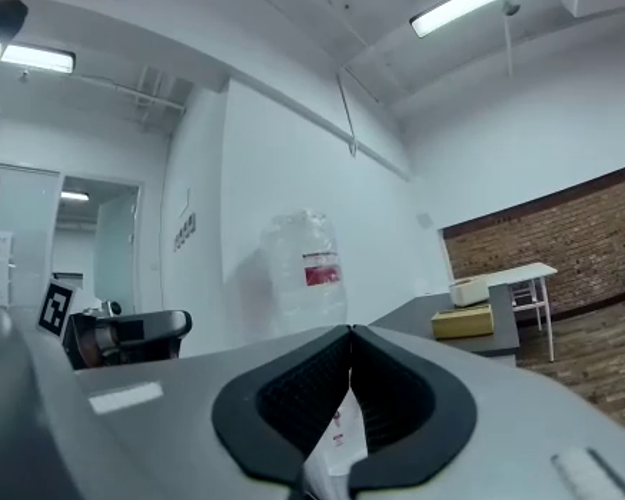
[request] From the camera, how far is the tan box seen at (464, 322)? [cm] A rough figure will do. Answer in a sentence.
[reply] The depth is 64 cm.
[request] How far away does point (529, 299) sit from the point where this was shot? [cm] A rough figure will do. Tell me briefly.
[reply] Looks like 116 cm.
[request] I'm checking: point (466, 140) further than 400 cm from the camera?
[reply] no
